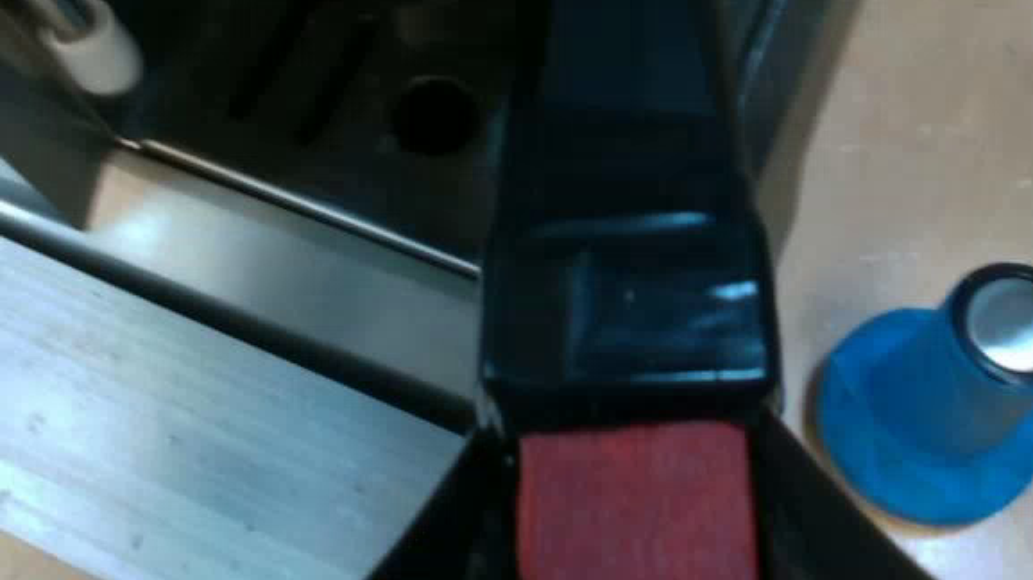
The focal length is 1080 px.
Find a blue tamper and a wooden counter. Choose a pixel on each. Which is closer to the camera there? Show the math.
Blue tamper: pixel (940, 398), depth ≈ 21.1 cm
Wooden counter: pixel (1005, 79), depth ≈ 29.8 cm
Depths: 21.1 < 29.8
Answer: blue tamper
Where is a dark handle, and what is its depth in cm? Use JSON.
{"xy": [618, 165], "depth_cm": 10.0}
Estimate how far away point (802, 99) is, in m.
0.243
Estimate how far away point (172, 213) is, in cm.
22.5
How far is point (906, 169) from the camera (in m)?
0.287
